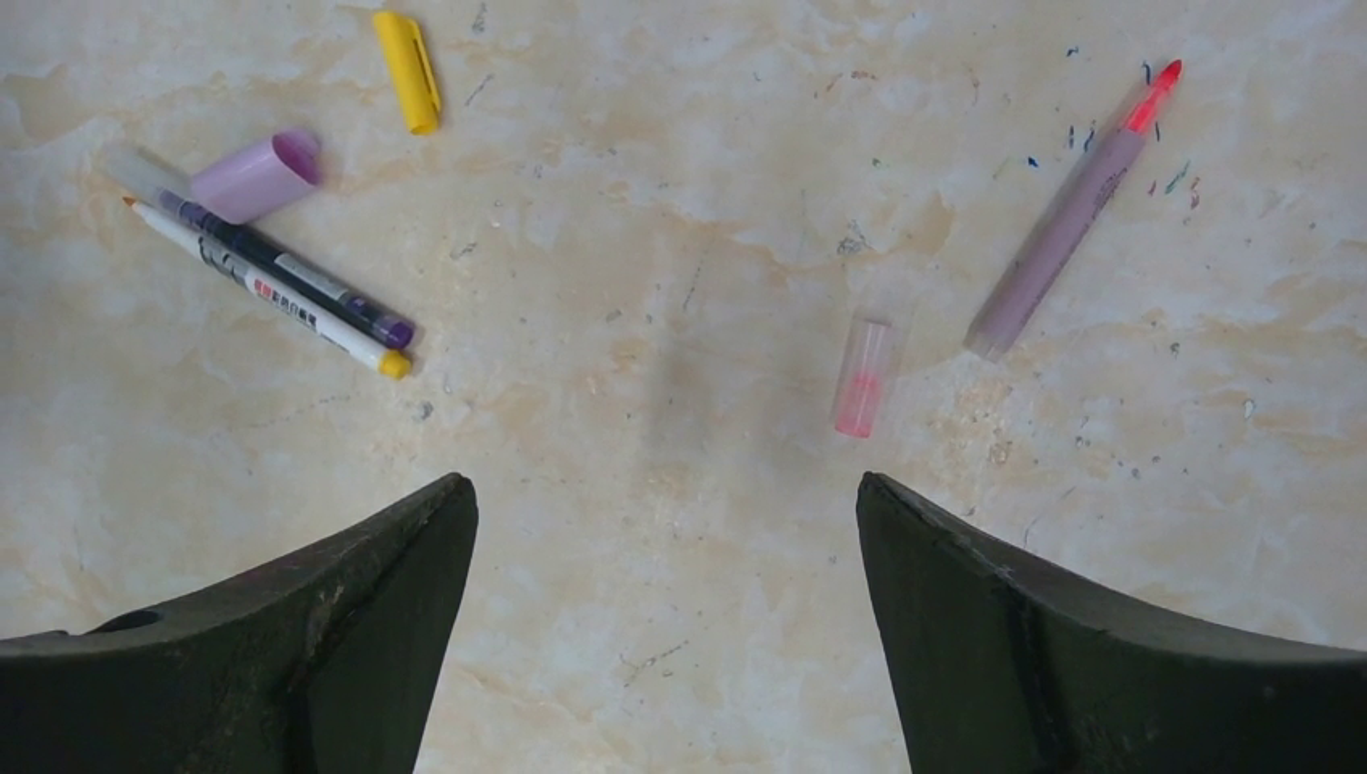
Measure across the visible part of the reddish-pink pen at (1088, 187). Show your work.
Actual size ≈ 10.5 cm
Endpoints: (979, 353), (1172, 61)
Apparent size = sqrt((1172 - 979)^2 + (353 - 61)^2) = 350 px
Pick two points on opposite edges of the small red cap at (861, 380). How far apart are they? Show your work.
Actual size ≈ 4.0 cm
Endpoints: (850, 436), (874, 321)
Apparent size = sqrt((874 - 850)^2 + (436 - 321)^2) = 117 px
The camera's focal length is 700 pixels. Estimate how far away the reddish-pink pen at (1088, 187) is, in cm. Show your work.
Depth = focal length * actual size / apparent size = 700 * 10.5 / 350 = 21.0 cm
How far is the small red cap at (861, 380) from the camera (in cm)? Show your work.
Depth = focal length * actual size / apparent size = 700 * 4.0 / 117 = 23.9 cm
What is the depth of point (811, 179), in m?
0.237
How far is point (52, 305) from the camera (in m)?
0.291
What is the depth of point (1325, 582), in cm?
22.7
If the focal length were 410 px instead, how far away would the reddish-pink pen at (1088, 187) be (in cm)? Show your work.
Depth = focal length * actual size / apparent size = 410 * 10.5 / 350 = 12.3 cm
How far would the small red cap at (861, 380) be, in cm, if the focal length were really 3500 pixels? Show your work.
Depth = focal length * actual size / apparent size = 3500 * 4.0 / 117 = 119.7 cm
